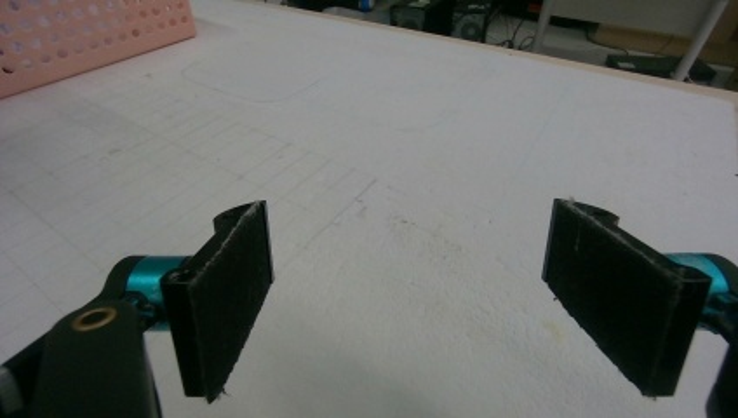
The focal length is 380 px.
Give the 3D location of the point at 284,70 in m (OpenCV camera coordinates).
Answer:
(-0.085, -0.143, 0.387)

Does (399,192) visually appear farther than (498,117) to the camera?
No

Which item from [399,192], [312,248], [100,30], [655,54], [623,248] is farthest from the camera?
[655,54]

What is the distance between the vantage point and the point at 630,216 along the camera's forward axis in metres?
0.22

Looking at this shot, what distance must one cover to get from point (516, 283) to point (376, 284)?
69 millimetres

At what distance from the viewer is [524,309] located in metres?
0.18

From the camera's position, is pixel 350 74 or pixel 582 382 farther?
pixel 350 74

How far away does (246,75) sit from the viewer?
380 mm

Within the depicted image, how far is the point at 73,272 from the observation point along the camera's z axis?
19.7cm

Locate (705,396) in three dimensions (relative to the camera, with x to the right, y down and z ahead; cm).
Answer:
(13.2, 7.3, 14.7)

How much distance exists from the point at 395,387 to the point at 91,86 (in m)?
0.41

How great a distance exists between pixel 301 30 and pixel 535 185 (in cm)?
37.1

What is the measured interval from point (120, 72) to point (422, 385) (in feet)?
1.40

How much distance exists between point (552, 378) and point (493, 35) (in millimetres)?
2355

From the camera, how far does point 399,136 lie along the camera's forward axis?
11.34 inches

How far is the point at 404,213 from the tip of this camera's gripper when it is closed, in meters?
0.11

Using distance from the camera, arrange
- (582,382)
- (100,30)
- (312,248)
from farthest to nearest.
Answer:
(100,30)
(312,248)
(582,382)

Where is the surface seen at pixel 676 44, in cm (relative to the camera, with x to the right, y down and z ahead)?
(150.2, -80.6, 182.6)

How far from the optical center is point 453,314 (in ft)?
0.57

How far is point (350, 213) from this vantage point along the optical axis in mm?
226

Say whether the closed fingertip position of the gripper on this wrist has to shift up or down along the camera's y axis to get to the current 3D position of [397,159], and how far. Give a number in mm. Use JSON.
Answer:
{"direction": "up", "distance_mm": 44}

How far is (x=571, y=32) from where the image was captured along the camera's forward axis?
2.30 meters

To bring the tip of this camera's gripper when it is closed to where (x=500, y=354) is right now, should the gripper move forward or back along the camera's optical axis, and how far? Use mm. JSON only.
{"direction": "forward", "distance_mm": 47}

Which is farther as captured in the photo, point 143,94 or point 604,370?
point 143,94

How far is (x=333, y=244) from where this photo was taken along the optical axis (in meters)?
0.21

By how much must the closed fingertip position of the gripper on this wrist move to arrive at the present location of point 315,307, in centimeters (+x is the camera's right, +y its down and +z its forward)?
(-3.4, 3.8, 6.6)
